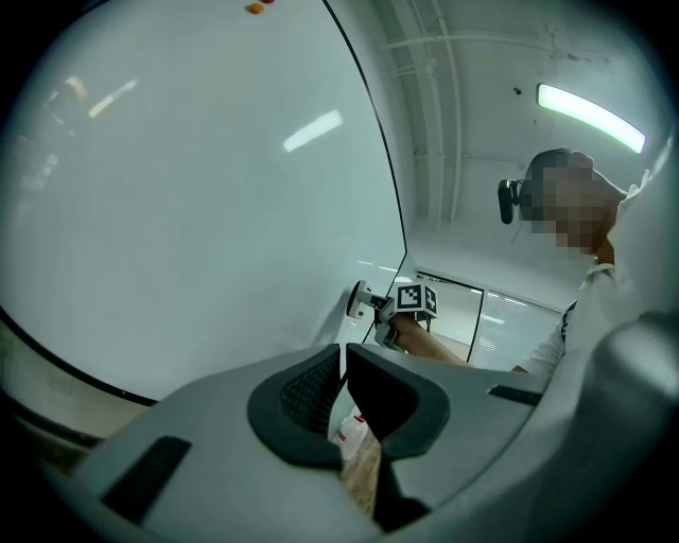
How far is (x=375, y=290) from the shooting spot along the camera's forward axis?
0.66 metres

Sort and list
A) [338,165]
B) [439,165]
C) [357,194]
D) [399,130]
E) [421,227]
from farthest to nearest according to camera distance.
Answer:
[421,227] > [439,165] > [399,130] > [357,194] > [338,165]

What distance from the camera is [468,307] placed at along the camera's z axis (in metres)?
1.71

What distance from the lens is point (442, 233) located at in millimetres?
2260

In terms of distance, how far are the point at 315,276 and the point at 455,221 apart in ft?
9.38

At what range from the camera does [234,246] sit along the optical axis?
8.43 inches

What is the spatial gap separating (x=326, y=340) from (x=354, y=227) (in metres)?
0.35

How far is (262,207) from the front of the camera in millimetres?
234

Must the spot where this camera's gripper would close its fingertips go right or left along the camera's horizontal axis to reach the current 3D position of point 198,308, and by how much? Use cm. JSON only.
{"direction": "left", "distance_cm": 21.4}

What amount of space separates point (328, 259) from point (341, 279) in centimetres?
8.8

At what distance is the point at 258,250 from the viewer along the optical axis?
0.805 feet

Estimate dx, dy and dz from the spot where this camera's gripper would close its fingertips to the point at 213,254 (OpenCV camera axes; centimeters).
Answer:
(-18.8, -7.3, 8.1)

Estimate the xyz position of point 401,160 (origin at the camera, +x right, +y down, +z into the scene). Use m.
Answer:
(0.682, -1.214, 1.544)

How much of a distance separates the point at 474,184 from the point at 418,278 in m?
1.58

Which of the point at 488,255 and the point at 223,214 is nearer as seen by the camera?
the point at 223,214

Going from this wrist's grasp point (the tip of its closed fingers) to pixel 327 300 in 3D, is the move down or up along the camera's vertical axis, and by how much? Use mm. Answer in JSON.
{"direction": "down", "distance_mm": 34}

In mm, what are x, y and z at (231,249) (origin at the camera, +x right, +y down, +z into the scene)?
(-163, -28, 211)

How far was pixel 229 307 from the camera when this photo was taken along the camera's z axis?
0.22 meters

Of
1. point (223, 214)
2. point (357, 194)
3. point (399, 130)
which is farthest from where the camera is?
point (399, 130)

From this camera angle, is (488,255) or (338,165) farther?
(488,255)

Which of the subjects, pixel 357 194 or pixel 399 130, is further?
pixel 399 130

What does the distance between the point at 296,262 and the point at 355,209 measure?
232mm

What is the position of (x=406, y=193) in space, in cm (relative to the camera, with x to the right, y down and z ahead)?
(86.2, -98.0, 190.2)

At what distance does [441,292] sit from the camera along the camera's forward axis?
6.358 feet

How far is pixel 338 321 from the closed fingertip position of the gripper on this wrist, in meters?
0.40

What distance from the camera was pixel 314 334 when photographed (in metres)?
0.41

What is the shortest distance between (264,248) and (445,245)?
2572mm
